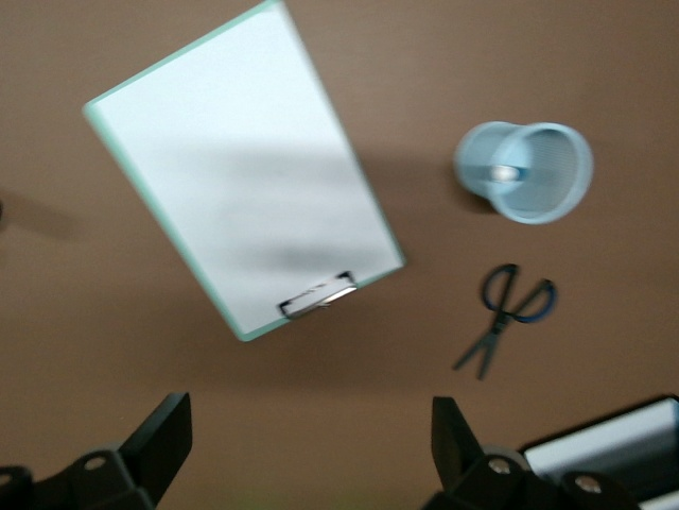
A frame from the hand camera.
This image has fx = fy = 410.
Camera-to-scissors range?
Answer:
52.0 cm.
What's the range from the camera to the point at (244, 363)?
Answer:
52.1 cm.
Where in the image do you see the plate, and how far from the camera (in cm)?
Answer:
Plate not found.
